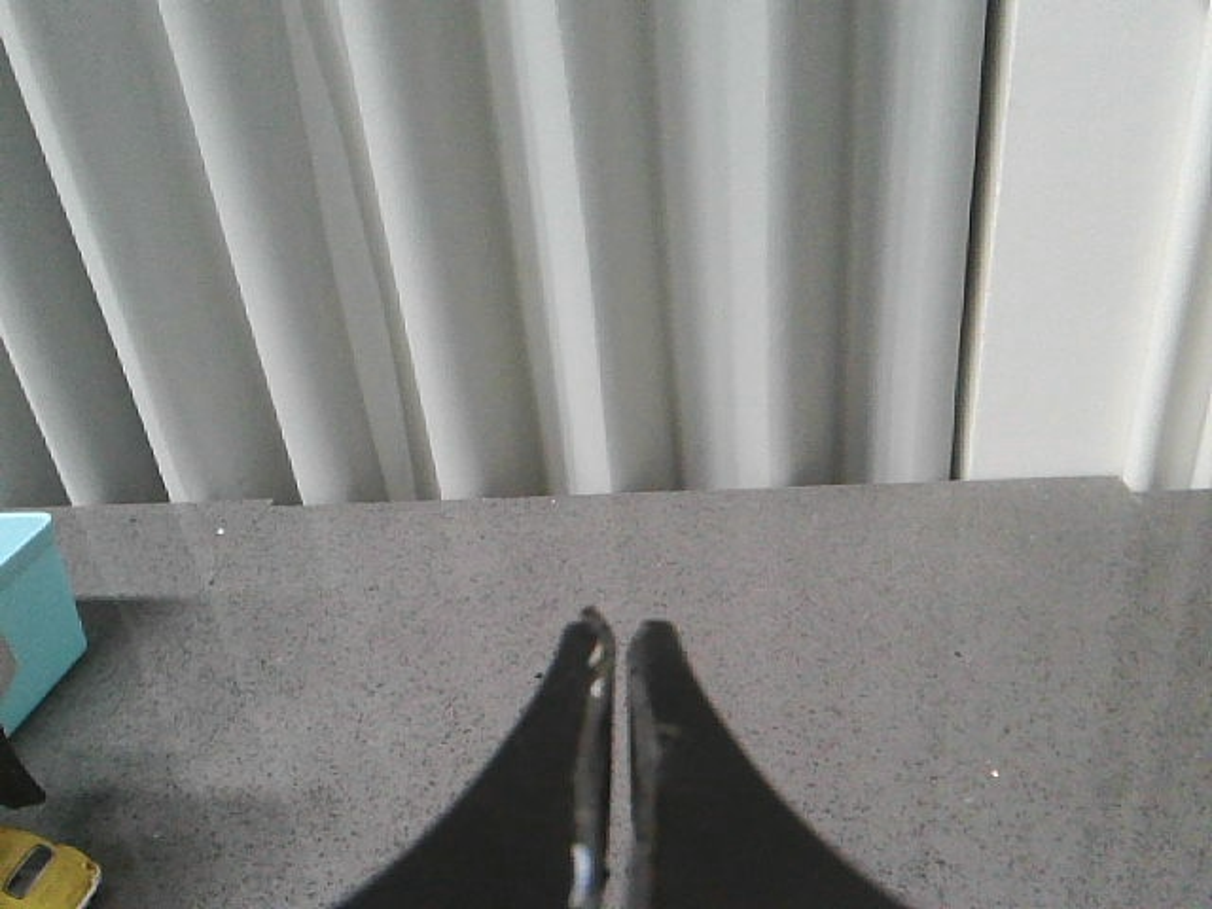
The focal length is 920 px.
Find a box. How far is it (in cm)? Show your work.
Position in the image: (40, 620)
Endpoints: (43, 514), (43, 697)
Size in pixels = 697 - 514 = 183 px
Physical size ≈ 11.7 cm
Depth = focal length · physical size / size in pixels = 920 · 11.7 / 183 = 58.8 cm
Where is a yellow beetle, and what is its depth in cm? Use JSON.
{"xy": [48, 875], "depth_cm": 45.1}
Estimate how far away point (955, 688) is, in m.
0.527
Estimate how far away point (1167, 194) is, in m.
0.600
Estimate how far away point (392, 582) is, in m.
0.673
